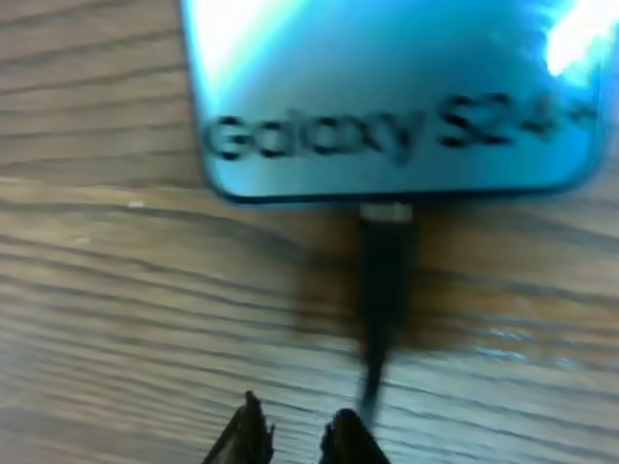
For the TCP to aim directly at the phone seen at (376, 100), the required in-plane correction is 1 cm to the right and 6 cm up.
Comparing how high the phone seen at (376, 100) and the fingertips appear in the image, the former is higher.
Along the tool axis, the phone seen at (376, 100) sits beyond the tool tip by 2 cm.
